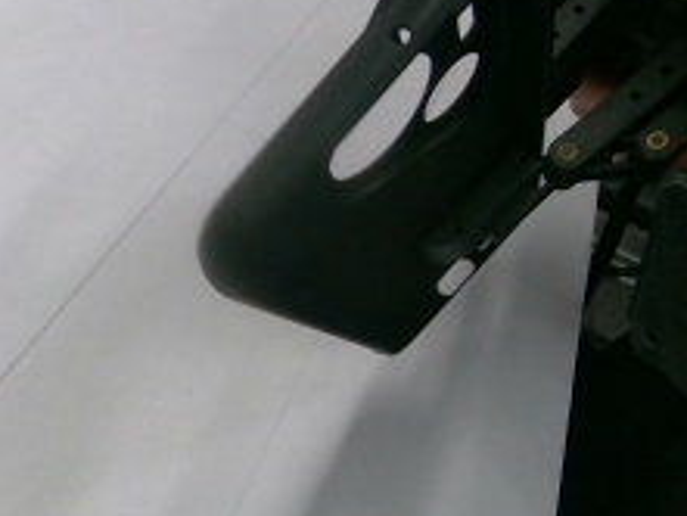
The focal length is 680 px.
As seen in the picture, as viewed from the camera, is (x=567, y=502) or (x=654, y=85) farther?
(x=567, y=502)

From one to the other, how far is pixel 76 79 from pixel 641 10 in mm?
249

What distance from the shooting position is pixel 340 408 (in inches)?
10.33

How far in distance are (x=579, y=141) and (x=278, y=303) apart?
3.69 inches

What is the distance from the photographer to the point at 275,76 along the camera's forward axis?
14.89 inches

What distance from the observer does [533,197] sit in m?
0.196

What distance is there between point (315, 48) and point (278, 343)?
0.212 m

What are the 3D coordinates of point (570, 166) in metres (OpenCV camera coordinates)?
(0.060, -0.025, 0.190)

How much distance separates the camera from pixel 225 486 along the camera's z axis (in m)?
0.227

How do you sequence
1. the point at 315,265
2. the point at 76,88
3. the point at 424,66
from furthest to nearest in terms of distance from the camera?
the point at 424,66
the point at 76,88
the point at 315,265

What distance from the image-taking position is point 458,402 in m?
0.285

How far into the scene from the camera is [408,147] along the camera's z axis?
171mm

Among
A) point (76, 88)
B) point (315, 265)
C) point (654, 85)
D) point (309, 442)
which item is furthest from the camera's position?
point (76, 88)

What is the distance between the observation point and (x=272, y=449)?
0.242m

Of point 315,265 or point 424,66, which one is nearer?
point 315,265

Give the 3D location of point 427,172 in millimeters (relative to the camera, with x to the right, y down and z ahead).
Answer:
(21, -22, 175)

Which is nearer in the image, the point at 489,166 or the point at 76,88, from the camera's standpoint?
the point at 489,166

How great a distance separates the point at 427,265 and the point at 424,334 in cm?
11.0

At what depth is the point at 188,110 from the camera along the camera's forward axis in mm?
337

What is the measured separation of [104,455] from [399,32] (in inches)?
6.48

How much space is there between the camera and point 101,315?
250mm

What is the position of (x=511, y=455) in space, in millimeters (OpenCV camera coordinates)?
(65, 78, 278)

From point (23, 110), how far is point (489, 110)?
8.94 inches
